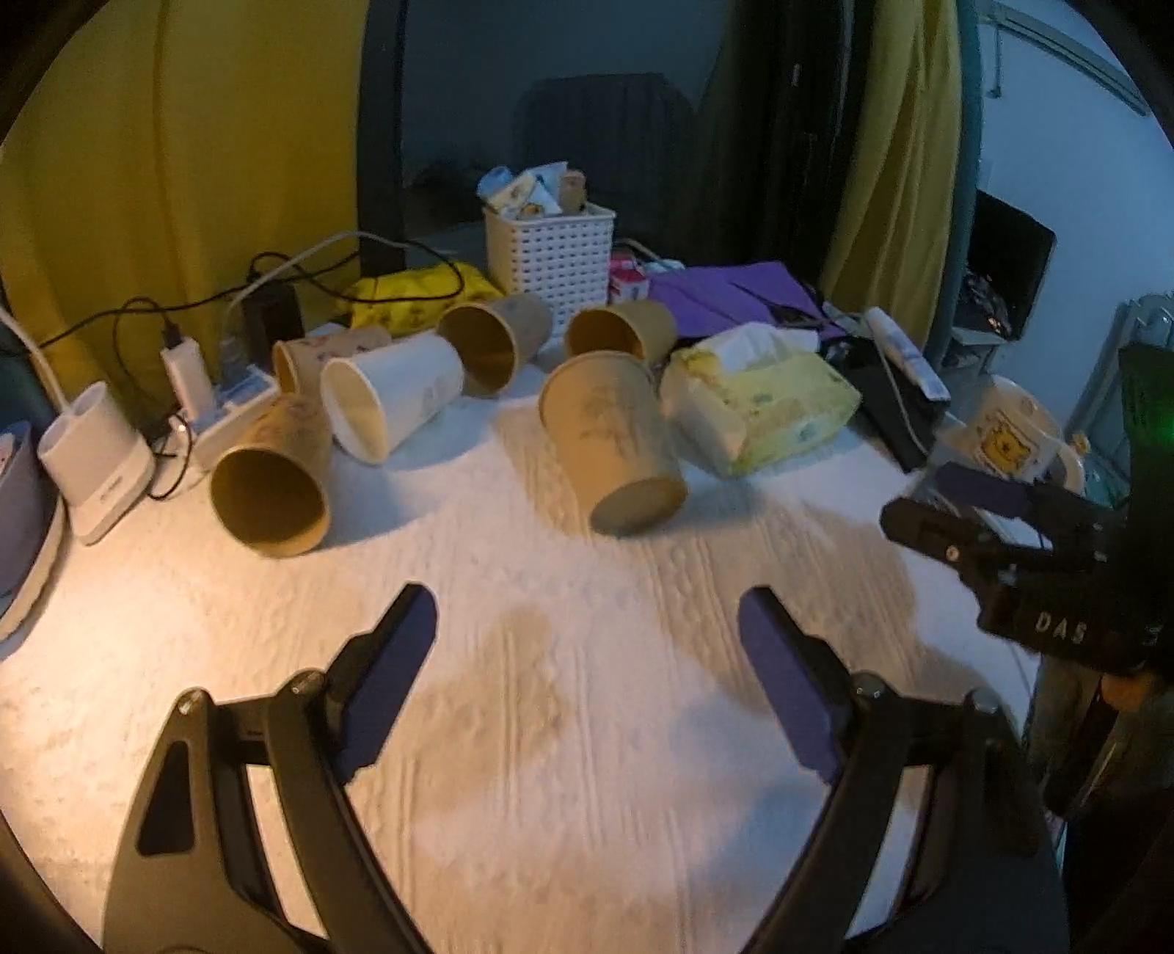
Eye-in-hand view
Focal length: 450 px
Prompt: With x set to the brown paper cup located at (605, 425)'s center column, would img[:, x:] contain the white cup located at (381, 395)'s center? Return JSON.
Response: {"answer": "no"}

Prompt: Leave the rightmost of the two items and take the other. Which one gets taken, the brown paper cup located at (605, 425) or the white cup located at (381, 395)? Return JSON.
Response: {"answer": "the white cup"}

